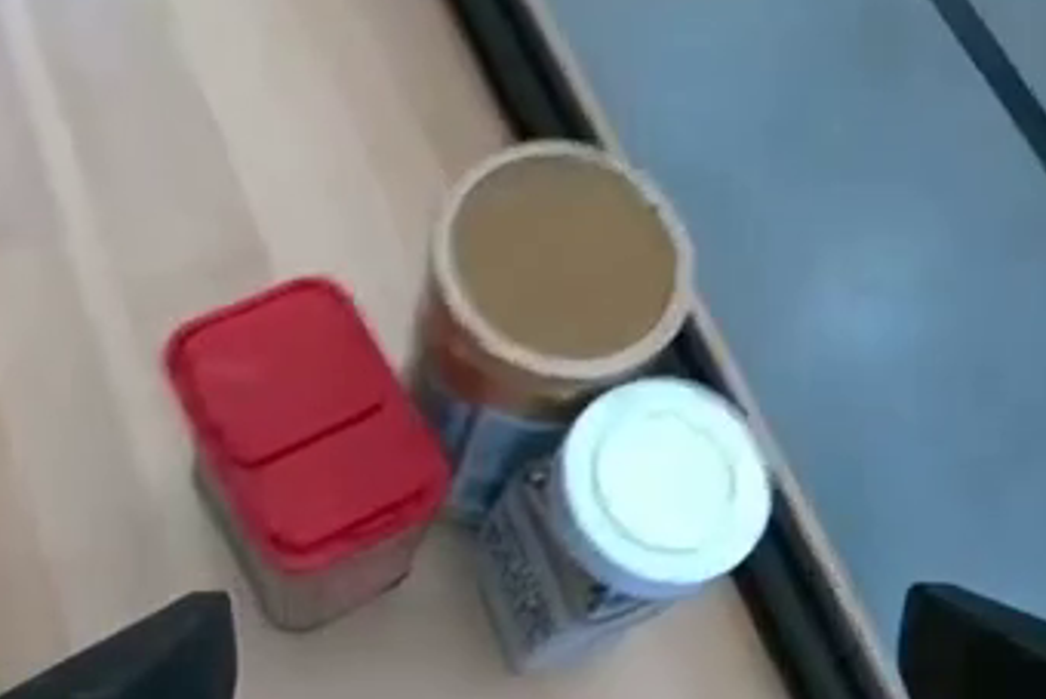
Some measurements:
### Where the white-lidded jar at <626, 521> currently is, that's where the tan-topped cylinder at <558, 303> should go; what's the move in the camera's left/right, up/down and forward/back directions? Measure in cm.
right 1.2 centimetres, down 4.6 centimetres, back 1.4 centimetres

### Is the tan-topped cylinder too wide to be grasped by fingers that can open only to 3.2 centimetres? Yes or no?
yes

